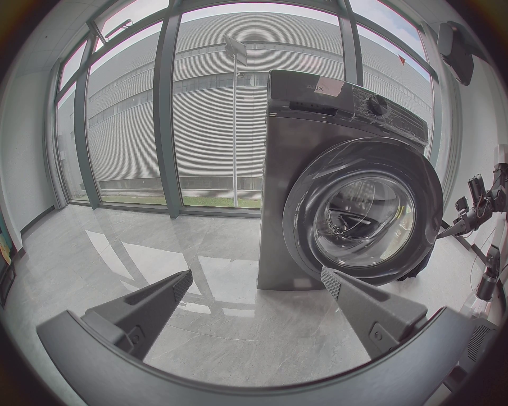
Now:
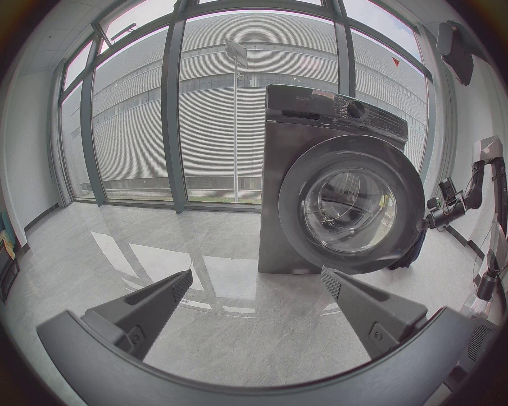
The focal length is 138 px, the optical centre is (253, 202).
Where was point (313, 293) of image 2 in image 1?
[318, 311]
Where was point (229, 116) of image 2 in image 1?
[228, 115]
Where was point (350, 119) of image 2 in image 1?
[372, 117]
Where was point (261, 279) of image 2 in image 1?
[261, 297]
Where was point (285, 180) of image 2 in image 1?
[292, 191]
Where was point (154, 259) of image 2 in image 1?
[146, 271]
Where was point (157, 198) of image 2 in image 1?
[152, 200]
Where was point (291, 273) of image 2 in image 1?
[294, 288]
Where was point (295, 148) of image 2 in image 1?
[304, 151]
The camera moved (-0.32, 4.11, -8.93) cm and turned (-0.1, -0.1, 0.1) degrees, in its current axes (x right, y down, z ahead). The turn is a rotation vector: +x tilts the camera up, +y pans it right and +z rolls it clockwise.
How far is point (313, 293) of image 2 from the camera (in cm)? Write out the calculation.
Match in image 1: (318, 311)
Lens distortion: too large to triangulate
Estimated depth ≈ 57.7 cm
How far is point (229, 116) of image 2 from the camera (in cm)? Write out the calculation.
Match in image 1: (228, 115)
Lens distortion: too large to triangulate
Estimated depth ≈ 100.3 cm
